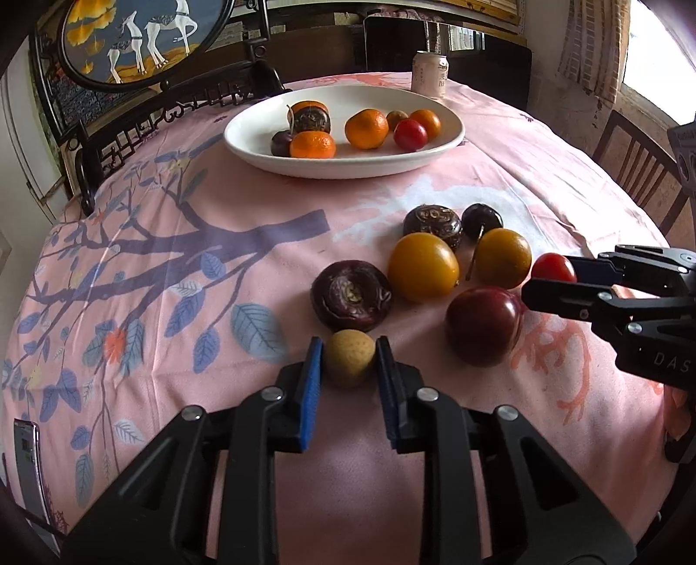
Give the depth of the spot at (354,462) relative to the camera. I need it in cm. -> It's about 9.6 cm away.
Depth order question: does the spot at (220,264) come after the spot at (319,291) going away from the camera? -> yes
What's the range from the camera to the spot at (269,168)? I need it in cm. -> It's roughly 19.3 cm from the lens.
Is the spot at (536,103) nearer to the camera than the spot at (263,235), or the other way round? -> The spot at (263,235) is nearer the lens.
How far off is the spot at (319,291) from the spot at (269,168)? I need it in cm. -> 12.1 cm
